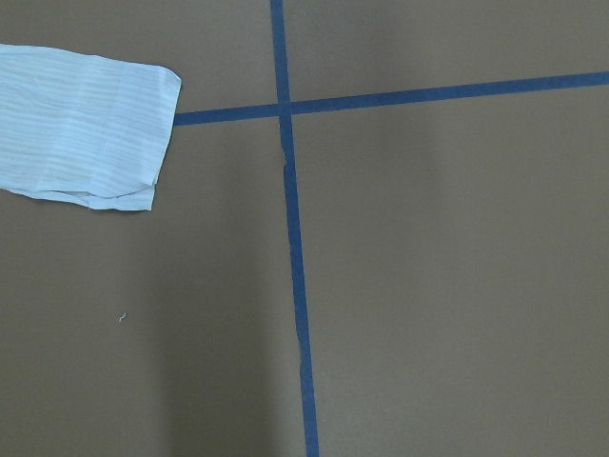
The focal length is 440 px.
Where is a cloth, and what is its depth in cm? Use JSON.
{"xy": [88, 119], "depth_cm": 35.1}
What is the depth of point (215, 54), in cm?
35.0
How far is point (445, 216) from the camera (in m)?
0.34
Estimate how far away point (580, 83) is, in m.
0.34
